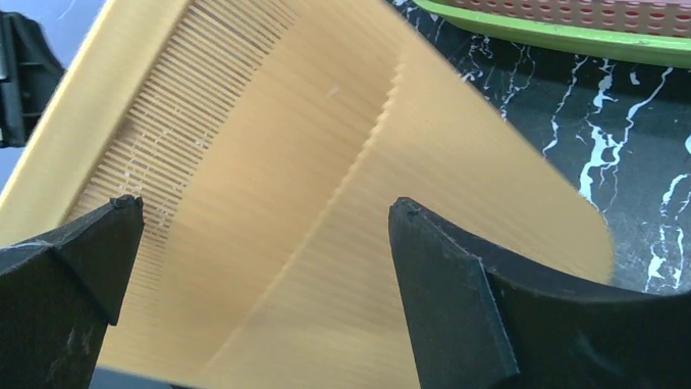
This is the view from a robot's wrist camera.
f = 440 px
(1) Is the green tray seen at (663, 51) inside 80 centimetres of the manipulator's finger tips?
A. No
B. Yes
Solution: B.
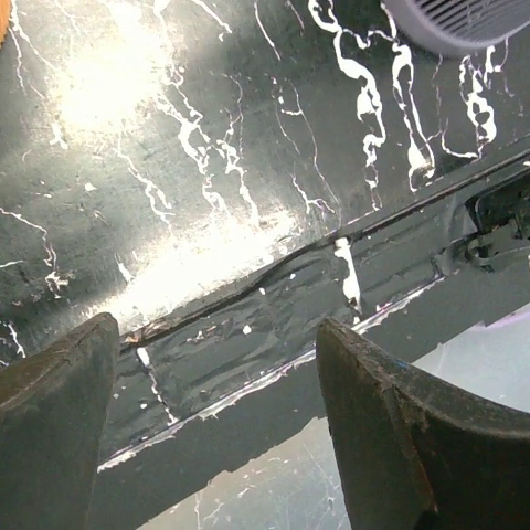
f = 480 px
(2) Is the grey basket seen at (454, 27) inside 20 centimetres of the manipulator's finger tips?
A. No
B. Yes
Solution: A.
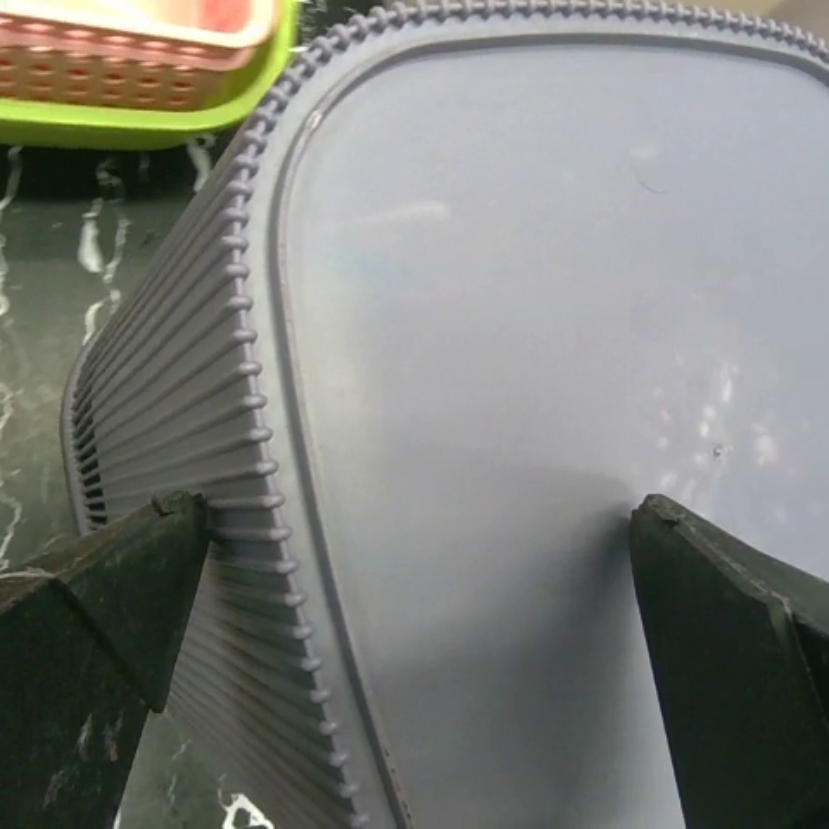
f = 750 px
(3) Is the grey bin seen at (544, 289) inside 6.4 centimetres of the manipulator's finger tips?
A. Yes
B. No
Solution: A.
